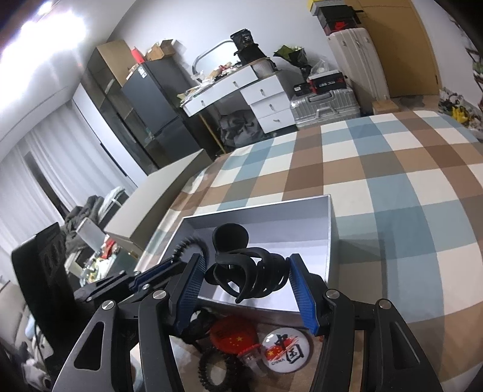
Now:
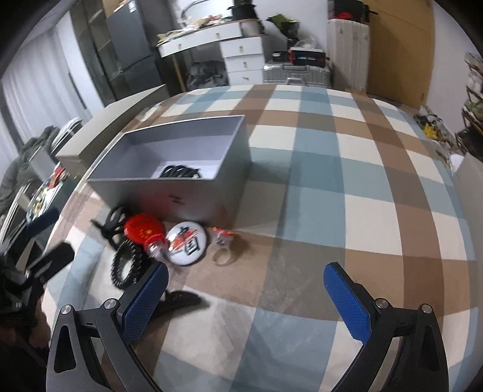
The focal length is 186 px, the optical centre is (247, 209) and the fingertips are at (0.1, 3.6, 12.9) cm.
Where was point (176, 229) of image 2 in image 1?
[272, 337]
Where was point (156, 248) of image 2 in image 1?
[253, 360]
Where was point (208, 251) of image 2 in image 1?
[312, 355]
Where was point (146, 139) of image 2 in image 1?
[211, 224]
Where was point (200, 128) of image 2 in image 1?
[280, 212]
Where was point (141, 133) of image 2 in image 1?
[204, 218]
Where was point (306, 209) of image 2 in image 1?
[407, 285]
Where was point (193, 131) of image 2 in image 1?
[272, 216]
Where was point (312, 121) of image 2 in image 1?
[376, 164]
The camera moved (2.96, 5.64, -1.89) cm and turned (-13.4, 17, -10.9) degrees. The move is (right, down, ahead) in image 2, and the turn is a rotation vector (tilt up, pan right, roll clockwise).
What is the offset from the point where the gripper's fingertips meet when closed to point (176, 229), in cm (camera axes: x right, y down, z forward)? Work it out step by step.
Match in image 1: (272, 337)
Lens distortion: too large to triangulate
Depth by eye ~ 17.1 cm
Right of the camera ~ -6.9 cm
Down from the camera ~ 1.9 cm
From the fingertips = (right, down, depth) - fingertips = (-6.9, 1.9, 17.1) - (0.1, 3.6, 12.9) = (-7.0, -1.7, 4.2) cm
Between the fingers? no
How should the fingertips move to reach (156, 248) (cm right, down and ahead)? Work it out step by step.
Match in image 1: (253, 360)
Lens distortion: too large to triangulate
Depth by eye ~ 15.0 cm
Right of the camera ~ -8.1 cm
Down from the camera ~ 3.5 cm
From the fingertips = (right, down, depth) - fingertips = (-8.1, 3.5, 15.0) - (0.1, 3.6, 12.9) = (-8.2, -0.1, 2.1) cm
Between the fingers? no
